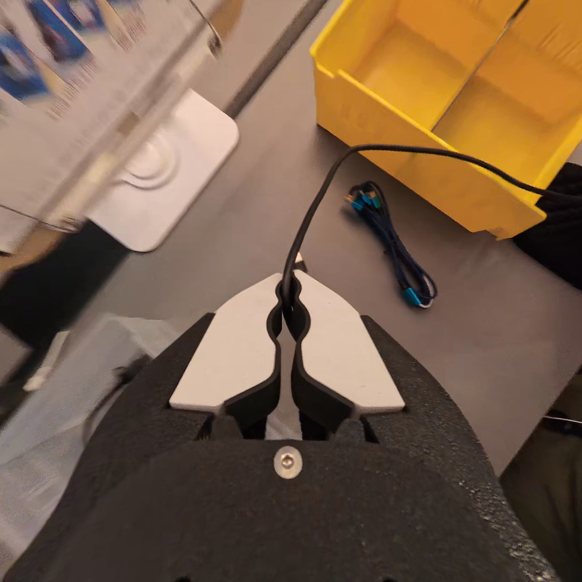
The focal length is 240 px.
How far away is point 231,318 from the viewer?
9.3 cm

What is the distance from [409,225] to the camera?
33.4 cm

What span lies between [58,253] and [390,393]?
1.463ft

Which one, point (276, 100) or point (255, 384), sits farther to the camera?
point (276, 100)

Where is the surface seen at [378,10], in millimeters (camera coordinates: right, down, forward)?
(105, -338, 294)

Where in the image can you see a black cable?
[315,201]

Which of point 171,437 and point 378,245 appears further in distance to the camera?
point 378,245

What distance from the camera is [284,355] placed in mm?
330

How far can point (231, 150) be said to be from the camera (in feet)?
1.11

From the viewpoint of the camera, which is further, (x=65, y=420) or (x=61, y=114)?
(x=65, y=420)

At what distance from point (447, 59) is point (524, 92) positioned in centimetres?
11.0

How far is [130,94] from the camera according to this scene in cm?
18.8

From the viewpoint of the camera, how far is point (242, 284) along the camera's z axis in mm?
334

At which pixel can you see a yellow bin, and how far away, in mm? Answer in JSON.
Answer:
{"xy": [412, 170], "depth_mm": 296}

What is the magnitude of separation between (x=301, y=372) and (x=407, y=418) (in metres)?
0.03

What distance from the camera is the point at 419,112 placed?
33.7 centimetres

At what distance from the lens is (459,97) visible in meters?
0.34

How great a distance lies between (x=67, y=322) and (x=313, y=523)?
16.69 inches

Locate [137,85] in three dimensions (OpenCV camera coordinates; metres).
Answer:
(-0.118, -0.158, 0.188)
